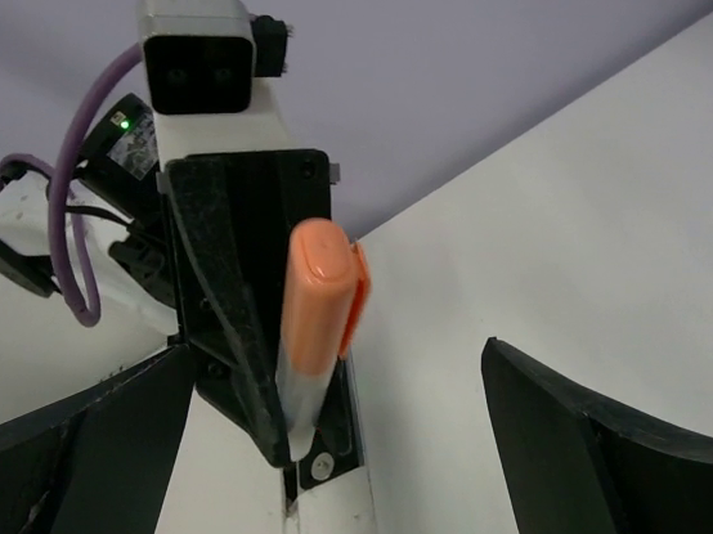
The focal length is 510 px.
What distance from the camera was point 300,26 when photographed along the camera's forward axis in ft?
1.98

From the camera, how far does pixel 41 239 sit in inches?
17.69

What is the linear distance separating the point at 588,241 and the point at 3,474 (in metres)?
0.53

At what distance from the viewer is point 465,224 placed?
638 mm

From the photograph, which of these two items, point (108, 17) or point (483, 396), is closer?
point (483, 396)

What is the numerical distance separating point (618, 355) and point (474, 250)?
0.719 ft

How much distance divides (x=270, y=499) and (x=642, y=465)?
1.770 ft

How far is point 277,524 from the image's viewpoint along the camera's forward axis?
51.3 cm

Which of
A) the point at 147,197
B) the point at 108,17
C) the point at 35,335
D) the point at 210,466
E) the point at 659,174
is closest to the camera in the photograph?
the point at 147,197

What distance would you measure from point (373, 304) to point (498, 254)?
16.7 centimetres

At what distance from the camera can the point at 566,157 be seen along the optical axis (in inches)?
23.90

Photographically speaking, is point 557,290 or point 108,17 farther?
point 108,17

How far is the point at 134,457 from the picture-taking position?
0.11 meters

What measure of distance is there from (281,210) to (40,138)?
59.2 centimetres

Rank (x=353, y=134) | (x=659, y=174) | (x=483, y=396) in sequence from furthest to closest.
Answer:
(x=353, y=134) > (x=659, y=174) > (x=483, y=396)

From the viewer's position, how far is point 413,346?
55.8 cm

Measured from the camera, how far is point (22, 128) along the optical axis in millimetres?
638

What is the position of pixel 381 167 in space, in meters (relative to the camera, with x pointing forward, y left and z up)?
(0.727, -0.035, 0.140)

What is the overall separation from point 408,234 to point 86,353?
0.62 metres

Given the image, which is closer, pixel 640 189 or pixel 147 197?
pixel 147 197

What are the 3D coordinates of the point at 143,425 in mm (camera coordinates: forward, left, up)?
(112, 48, -35)

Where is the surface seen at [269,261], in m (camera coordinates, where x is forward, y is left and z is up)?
(0.202, 0.034, 0.002)

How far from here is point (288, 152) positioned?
0.21 meters
